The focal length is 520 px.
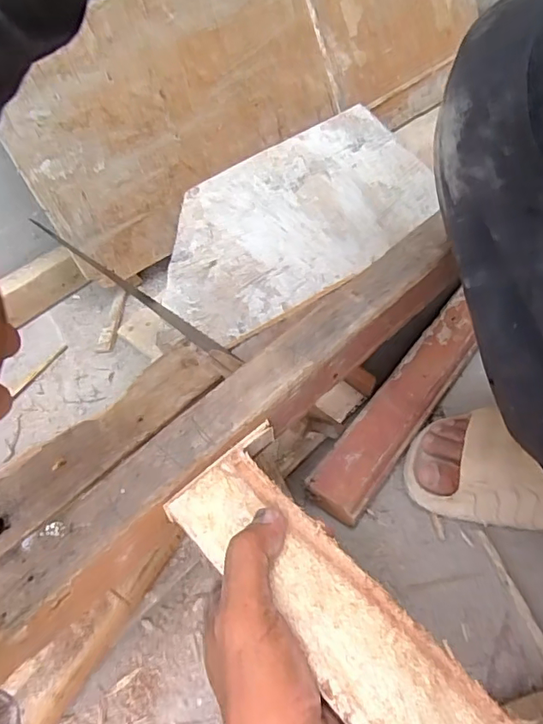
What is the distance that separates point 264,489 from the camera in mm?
315

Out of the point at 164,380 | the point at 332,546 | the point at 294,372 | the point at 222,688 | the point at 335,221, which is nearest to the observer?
the point at 222,688

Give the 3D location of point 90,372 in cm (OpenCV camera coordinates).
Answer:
(-24.3, 1.4, 69.7)

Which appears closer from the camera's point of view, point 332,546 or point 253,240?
point 332,546

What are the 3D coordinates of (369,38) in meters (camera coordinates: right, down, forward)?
(0.157, -0.518, 0.834)

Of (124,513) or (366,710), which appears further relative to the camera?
(124,513)

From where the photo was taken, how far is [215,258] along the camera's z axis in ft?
2.329

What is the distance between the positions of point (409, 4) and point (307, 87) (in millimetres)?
246

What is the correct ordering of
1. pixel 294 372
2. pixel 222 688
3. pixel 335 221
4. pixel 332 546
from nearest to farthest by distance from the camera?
pixel 222 688
pixel 332 546
pixel 294 372
pixel 335 221

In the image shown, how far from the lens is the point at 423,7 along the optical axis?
88.0 centimetres

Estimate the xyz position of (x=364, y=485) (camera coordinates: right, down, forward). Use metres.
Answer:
(0.094, 0.125, 0.525)

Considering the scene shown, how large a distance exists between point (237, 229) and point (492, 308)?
44.0cm

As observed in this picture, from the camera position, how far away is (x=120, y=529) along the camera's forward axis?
306 millimetres

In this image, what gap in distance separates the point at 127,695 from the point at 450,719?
1.115 feet

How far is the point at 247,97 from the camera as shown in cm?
76.0

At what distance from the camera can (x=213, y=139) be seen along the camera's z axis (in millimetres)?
749

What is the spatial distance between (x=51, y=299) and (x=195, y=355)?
1.078 ft

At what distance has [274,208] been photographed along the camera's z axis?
742 millimetres

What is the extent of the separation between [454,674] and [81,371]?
1.909ft

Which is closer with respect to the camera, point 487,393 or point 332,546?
point 332,546

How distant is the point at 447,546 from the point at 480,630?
7.8 centimetres

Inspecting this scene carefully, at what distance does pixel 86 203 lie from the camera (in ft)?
2.239

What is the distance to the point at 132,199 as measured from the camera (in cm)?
71.3
